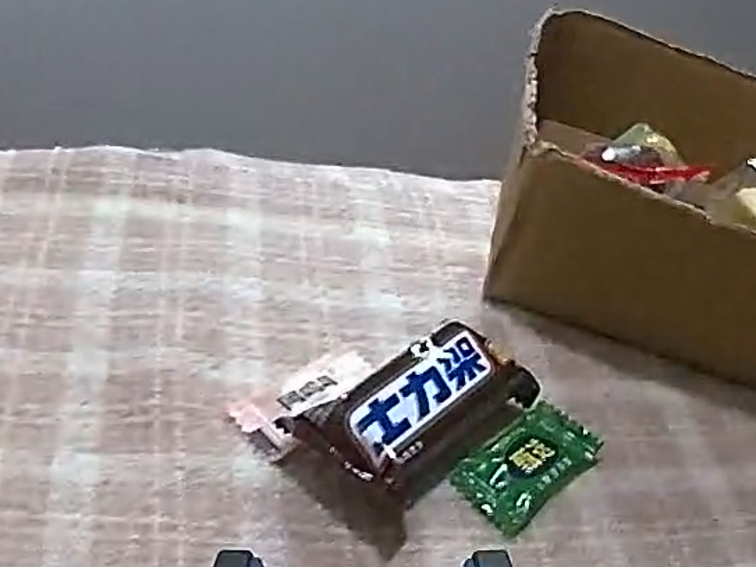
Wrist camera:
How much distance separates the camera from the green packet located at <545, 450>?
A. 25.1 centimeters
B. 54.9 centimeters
A
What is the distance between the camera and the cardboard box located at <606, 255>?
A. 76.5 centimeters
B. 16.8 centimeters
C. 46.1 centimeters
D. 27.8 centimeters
D
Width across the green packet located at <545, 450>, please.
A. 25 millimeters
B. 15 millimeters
A
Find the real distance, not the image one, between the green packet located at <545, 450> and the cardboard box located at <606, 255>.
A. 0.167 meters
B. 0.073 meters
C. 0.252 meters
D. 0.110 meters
B
